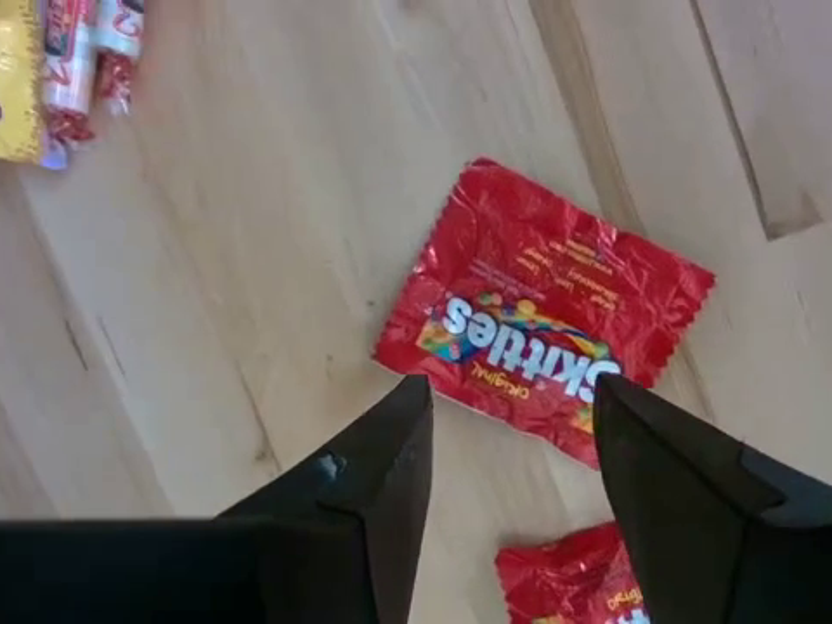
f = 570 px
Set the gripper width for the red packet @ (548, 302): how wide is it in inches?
3.2 in
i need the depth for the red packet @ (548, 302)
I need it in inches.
6.8 in
